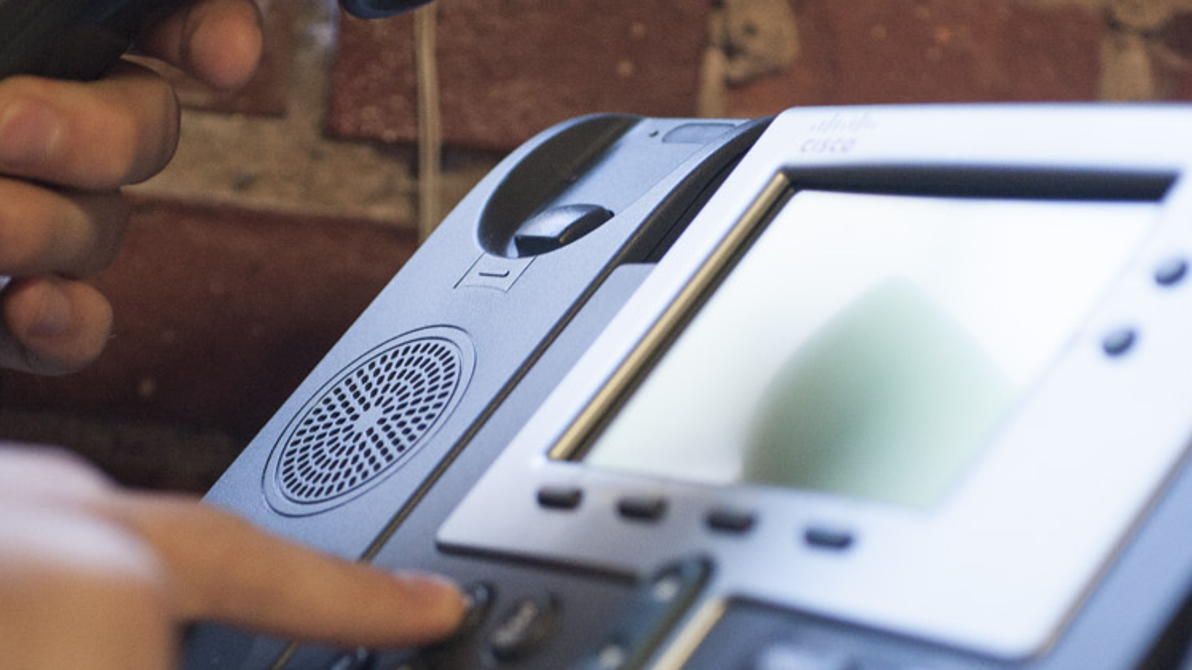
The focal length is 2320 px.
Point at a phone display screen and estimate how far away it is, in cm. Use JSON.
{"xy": [870, 343], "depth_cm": 41.0}
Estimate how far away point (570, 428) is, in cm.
43.7
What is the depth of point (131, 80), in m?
0.554
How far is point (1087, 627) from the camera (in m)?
0.330
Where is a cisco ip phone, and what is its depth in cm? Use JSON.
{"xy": [753, 603], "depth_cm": 36.4}
